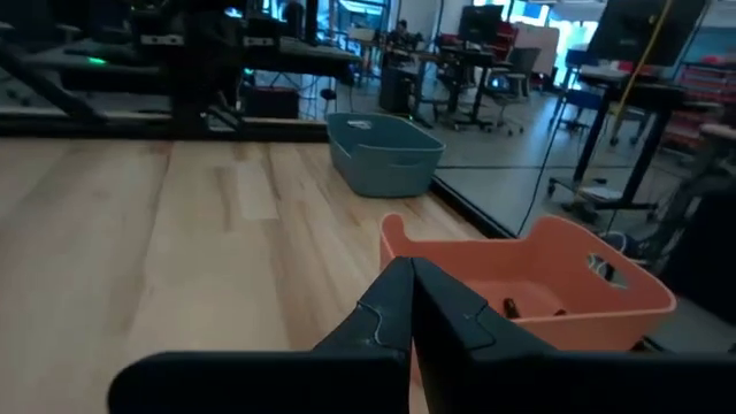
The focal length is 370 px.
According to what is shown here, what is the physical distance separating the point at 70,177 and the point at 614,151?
4959mm

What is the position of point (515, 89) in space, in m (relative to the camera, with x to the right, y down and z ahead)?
(1.913, -1.599, 4.926)

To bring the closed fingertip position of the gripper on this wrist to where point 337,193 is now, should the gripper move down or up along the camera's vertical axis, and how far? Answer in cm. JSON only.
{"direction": "up", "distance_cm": 4.2}

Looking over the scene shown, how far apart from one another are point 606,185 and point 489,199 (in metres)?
1.287

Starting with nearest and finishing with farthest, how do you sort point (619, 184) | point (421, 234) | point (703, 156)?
point (421, 234)
point (703, 156)
point (619, 184)

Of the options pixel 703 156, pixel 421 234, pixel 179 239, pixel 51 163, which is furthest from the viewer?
pixel 703 156

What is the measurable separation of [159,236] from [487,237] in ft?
1.249

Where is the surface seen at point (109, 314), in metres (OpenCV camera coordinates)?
(-0.201, 0.080, 0.284)

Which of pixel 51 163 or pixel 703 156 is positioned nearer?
pixel 51 163

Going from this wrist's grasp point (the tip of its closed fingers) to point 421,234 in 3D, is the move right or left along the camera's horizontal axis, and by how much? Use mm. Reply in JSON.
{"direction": "right", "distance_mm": 52}

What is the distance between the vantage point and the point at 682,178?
2396 millimetres

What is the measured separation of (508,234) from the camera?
0.459 m

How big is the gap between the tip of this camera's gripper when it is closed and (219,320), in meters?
0.237

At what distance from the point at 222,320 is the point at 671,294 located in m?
0.336

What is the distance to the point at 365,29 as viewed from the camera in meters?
4.599

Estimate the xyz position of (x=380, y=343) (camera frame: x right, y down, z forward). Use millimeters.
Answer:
(1, 21, 59)

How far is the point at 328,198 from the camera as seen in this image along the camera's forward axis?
52.4 centimetres

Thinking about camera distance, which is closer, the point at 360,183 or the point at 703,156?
the point at 360,183

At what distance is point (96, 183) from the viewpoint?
475 millimetres

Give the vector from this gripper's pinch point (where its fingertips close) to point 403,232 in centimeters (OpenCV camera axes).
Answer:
(1.8, 0.2, 22.6)

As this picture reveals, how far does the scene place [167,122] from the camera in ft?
2.197

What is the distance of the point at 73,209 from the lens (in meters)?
0.411

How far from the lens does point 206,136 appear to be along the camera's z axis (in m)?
0.682

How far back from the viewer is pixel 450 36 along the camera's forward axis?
4627mm

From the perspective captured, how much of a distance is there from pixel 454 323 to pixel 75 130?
2.454 feet

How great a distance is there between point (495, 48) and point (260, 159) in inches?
183.50

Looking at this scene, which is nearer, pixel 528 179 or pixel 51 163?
pixel 51 163
